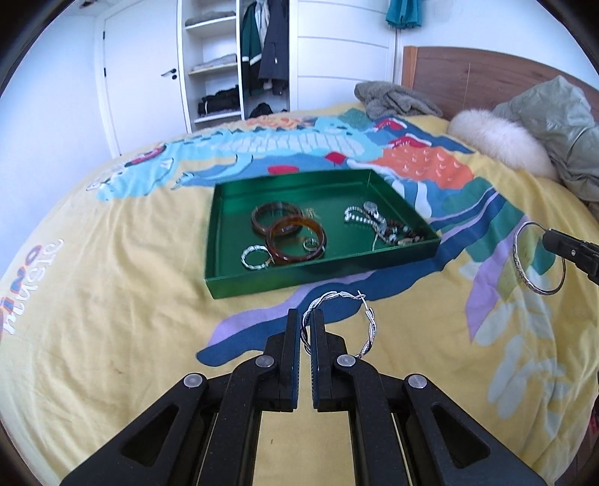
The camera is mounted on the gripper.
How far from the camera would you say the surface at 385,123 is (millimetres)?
682 mm

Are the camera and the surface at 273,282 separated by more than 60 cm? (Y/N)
N

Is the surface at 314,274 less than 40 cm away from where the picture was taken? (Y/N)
Y

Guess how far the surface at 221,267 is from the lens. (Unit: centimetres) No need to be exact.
27 cm

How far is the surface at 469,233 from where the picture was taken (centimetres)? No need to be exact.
31 cm

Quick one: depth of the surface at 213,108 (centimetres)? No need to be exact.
133 cm

